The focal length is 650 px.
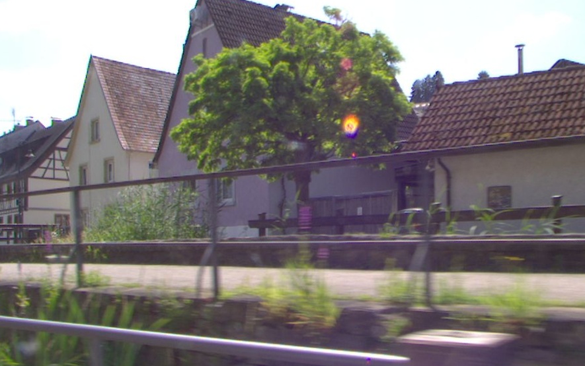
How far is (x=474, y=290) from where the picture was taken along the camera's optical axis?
14.9 ft

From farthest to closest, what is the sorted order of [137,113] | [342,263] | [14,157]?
1. [14,157]
2. [137,113]
3. [342,263]

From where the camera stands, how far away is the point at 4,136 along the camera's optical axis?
64.8 meters

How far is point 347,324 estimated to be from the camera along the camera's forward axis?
14.0 feet

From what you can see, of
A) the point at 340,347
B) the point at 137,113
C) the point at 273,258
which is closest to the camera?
the point at 340,347

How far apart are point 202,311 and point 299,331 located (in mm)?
1011

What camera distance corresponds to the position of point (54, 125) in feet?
203

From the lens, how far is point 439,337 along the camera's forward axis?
3767 millimetres

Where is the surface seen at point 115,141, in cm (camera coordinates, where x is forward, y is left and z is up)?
(4135, 1071, 236)

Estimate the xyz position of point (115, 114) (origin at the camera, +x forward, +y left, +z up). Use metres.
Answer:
(40.98, 10.58, 3.85)

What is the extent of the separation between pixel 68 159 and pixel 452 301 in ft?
149

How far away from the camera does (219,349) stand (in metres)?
5.08

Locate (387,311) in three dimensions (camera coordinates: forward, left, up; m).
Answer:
(4.12, -0.62, -0.80)

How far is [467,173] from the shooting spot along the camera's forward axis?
1407cm

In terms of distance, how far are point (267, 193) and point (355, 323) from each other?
1915 centimetres

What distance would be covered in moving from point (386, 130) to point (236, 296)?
443 inches

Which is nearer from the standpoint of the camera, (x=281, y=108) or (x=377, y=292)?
(x=377, y=292)

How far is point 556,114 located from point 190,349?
10.4m

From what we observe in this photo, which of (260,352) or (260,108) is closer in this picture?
(260,352)

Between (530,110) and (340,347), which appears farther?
(530,110)

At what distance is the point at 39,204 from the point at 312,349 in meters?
54.4

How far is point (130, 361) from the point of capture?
5.66 m

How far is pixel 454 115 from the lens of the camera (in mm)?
14838
